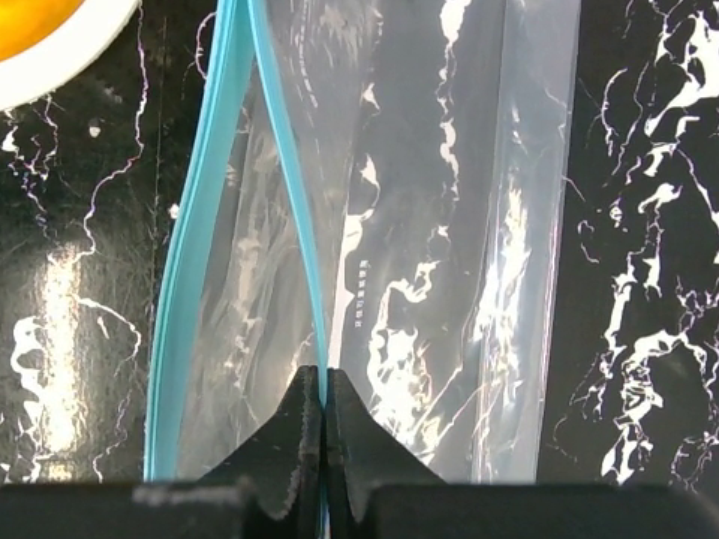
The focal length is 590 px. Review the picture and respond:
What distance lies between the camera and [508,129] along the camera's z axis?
0.284 m

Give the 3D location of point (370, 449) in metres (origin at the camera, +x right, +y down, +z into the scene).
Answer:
(0.002, 0.028, 0.090)

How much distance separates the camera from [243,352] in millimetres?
277

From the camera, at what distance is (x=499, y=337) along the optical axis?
0.300 metres

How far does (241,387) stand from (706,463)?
0.863 ft

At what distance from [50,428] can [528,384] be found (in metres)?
0.241

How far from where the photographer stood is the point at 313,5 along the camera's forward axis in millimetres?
259

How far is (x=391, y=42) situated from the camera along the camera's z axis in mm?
270

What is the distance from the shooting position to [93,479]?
0.279m

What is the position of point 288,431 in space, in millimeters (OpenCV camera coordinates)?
(-12, 28, 98)

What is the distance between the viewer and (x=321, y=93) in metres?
0.267

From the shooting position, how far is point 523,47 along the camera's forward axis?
11.00 inches

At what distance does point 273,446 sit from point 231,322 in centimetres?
18.9

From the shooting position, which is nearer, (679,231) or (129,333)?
(129,333)

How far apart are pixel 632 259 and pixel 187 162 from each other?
8.81 inches

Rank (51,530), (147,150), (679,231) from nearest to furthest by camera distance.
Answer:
1. (51,530)
2. (147,150)
3. (679,231)

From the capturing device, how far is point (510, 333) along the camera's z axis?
0.987 ft

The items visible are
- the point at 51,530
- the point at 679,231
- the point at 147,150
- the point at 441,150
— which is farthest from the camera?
the point at 679,231

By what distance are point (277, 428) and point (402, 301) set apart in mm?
193

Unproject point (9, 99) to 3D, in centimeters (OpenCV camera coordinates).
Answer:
(-10.3, -5.0, 17.0)

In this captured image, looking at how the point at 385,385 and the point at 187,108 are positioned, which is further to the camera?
the point at 385,385

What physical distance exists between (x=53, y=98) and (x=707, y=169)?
1.023ft

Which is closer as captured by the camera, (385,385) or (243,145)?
(243,145)
